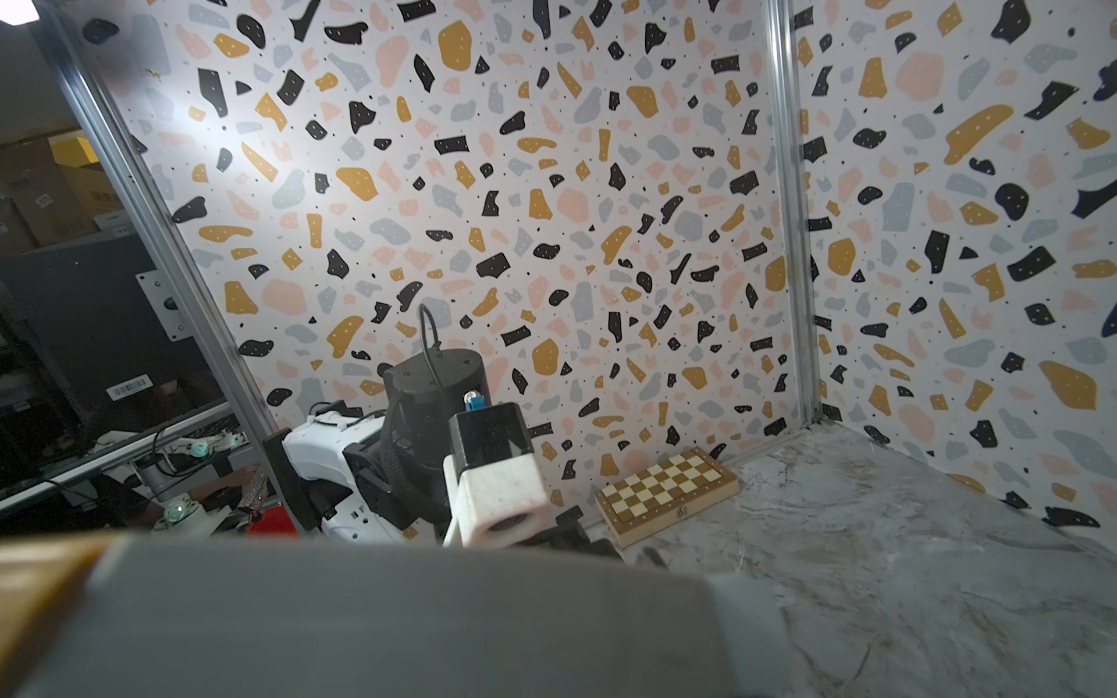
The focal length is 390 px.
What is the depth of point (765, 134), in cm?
73.0
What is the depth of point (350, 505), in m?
0.413
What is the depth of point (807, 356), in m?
0.833
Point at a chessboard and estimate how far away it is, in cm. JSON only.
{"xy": [665, 492], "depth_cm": 72.5}
